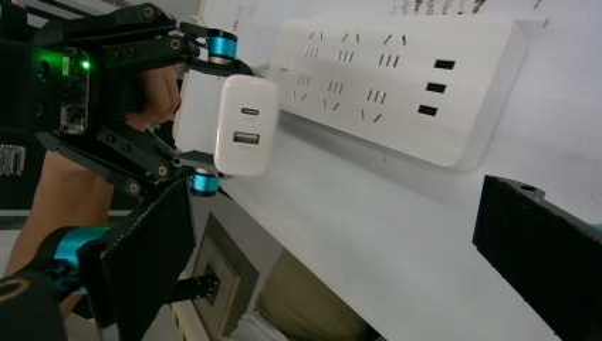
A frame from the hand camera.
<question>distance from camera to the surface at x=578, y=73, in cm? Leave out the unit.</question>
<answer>15.8</answer>
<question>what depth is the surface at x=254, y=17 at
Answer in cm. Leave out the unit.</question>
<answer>40.8</answer>
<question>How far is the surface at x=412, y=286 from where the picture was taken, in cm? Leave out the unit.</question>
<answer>21.3</answer>
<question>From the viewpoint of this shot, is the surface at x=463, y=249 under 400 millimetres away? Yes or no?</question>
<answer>yes</answer>
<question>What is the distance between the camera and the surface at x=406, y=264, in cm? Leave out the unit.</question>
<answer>21.7</answer>
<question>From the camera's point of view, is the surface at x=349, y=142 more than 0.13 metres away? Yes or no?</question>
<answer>yes</answer>
